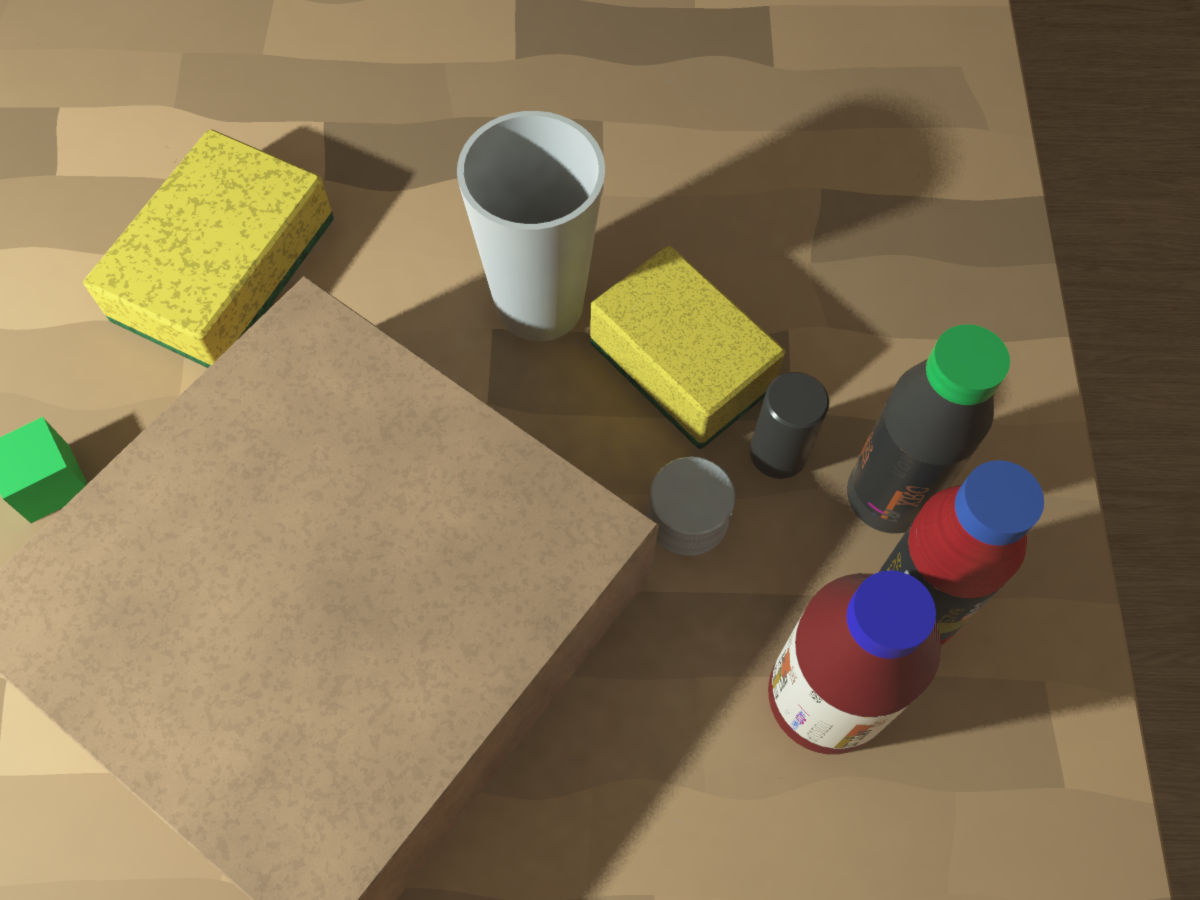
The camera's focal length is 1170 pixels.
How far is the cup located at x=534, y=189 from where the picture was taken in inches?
23.2 inches.

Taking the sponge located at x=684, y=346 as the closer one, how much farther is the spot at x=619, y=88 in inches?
4.8 inches.

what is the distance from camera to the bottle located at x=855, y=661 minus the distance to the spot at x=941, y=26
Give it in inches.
-11.2 inches.

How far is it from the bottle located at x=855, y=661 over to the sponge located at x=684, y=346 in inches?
7.8 inches.

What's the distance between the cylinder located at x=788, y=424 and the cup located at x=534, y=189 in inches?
6.9 inches.

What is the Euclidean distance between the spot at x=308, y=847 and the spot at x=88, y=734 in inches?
4.0 inches.

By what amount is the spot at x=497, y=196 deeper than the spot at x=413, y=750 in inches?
4.5 inches.

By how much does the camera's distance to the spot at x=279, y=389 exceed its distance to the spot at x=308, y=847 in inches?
3.3 inches.

